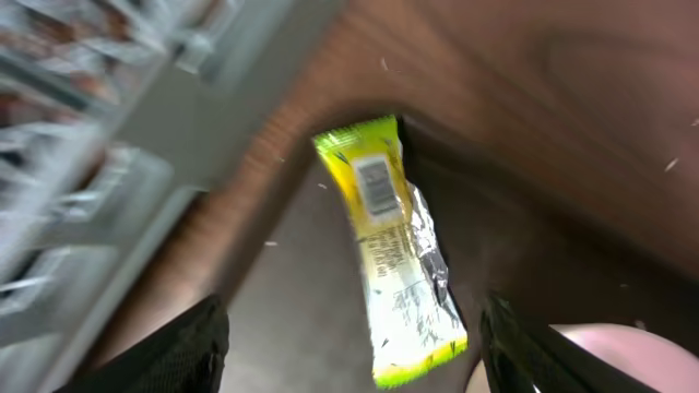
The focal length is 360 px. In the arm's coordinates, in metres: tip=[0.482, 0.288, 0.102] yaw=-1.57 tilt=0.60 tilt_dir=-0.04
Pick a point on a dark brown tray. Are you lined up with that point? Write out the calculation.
Dark brown tray: pixel (525, 249)
Spot straight below the gripper: (340, 290)
Error right in the image ~ 0.106 m
Error up in the image ~ 0.024 m
Image right, in the arm's axes = (cos(yaw), sin(yaw)) = (cos(-1.57), sin(-1.57)) = (0.001, -1.000)
Image up, in the arm's axes = (-sin(yaw), cos(yaw)) = (1.000, 0.001)
Move = error right * image right + error up * image up = 0.106 * (0.001, -1.000) + 0.024 * (1.000, 0.001) = (0.024, -0.106) m
New position = tip + move = (0.482, 0.288) + (0.024, -0.106) = (0.506, 0.182) m
Distance to move = sqrt(0.024**2 + (-0.106)**2) = 0.109 m
Lined up (within 0.02 m)? 0.109 >= 0.02, so no
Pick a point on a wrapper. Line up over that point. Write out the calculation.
Wrapper: pixel (416, 326)
Spot straight below the gripper: (340, 290)
Error right in the image ~ 0.040 m
Error up in the image ~ -0.017 m
Image right, in the arm's axes = (cos(yaw), sin(yaw)) = (cos(-1.57), sin(-1.57)) = (0.001, -1.000)
Image up, in the arm's axes = (-sin(yaw), cos(yaw)) = (1.000, 0.001)
Move = error right * image right + error up * image up = 0.040 * (0.001, -1.000) + (-0.017) * (1.000, 0.001) = (-0.017, -0.040) m
New position = tip + move = (0.482, 0.288) + (-0.017, -0.040) = (0.465, 0.248) m
Distance to move = sqrt((-0.017)**2 + (-0.040)**2) = 0.043 m
Already lined up (within 0.02 m)? 0.043 >= 0.02, so no
